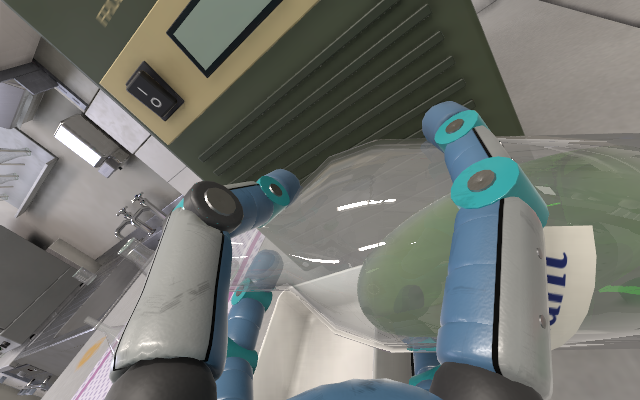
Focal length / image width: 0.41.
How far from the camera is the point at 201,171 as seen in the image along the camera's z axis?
240 mm

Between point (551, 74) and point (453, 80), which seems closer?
point (453, 80)

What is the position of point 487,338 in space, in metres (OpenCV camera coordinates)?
(0.025, 0.021, 0.042)

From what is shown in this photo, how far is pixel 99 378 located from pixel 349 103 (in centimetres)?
68.8

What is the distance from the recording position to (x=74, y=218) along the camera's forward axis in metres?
1.620

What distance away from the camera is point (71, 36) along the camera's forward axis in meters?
0.186

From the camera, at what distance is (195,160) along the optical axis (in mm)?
234

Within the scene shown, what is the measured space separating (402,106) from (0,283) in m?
2.358

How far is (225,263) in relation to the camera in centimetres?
6.1

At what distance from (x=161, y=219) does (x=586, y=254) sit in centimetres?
152.8

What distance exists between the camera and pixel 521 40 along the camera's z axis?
0.412m

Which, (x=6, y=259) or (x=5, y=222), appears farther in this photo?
(x=5, y=222)

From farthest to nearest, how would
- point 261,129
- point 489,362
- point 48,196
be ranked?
point 48,196 → point 261,129 → point 489,362

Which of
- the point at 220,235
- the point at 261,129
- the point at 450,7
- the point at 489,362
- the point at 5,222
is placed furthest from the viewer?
the point at 5,222

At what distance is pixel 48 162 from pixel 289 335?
1.599 m

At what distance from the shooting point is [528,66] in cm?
35.4

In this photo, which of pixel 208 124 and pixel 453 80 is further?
pixel 208 124

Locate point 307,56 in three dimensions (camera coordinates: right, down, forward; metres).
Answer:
(-0.008, -0.091, 0.178)

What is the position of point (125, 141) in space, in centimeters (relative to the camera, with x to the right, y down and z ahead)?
(-73.0, -21.9, 105.4)

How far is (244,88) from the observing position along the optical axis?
0.194m

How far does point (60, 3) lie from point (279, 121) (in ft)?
0.494

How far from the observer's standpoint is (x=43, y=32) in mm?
187

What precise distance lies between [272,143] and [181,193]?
111.2 centimetres
